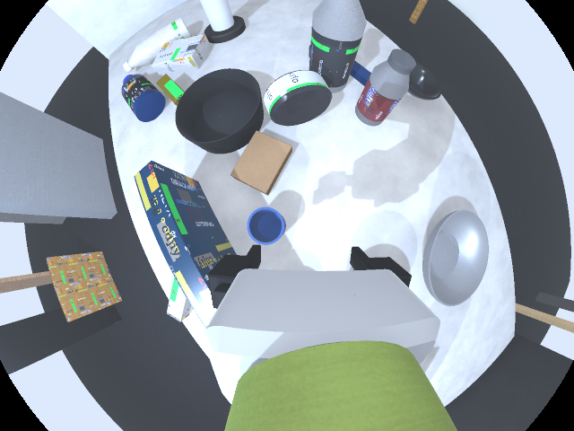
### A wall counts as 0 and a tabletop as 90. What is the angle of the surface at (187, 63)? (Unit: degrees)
approximately 0 deg

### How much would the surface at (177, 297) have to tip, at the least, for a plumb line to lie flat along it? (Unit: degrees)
approximately 90 deg

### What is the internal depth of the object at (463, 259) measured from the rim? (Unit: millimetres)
approximately 45 millimetres

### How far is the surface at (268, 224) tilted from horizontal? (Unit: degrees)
approximately 0 deg

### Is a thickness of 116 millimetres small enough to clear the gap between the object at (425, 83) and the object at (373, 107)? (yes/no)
no

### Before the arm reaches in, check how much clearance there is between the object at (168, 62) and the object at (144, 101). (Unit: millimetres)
approximately 24 millimetres

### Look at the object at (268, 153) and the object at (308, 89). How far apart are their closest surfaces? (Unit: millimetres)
approximately 19 millimetres

